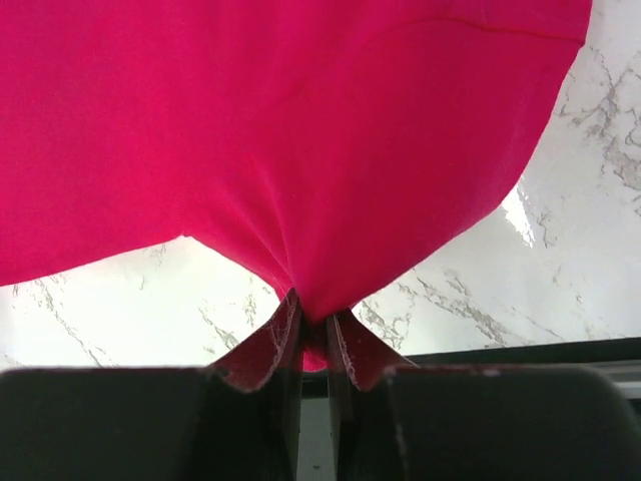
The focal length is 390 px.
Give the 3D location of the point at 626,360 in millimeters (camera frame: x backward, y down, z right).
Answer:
(-205, 63, 163)

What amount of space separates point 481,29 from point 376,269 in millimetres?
110

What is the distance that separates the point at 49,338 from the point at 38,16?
0.875 ft

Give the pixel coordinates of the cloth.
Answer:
(300,130)

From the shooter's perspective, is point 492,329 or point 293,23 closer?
point 293,23

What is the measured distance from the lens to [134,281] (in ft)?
0.979

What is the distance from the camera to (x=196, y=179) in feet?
0.782

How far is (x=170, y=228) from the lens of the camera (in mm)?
263

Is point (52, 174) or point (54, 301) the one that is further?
point (54, 301)

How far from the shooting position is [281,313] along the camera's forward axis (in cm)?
11.6

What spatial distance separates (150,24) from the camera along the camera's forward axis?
216 millimetres

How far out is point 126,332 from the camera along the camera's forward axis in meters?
0.320

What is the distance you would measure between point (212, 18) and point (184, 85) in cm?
4.0

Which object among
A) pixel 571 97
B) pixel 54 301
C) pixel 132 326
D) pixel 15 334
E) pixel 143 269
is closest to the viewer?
pixel 571 97

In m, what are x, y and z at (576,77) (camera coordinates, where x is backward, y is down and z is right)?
(-0.174, -0.073, 0.116)

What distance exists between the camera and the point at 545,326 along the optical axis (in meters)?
0.213

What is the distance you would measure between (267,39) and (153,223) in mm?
144

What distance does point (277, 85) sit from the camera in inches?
7.95
